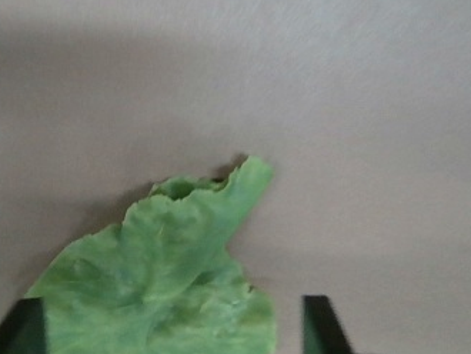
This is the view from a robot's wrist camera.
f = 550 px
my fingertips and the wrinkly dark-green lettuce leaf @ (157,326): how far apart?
87 millimeters
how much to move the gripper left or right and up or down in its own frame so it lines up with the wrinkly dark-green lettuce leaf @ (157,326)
12 millimeters left / 43 millimeters down
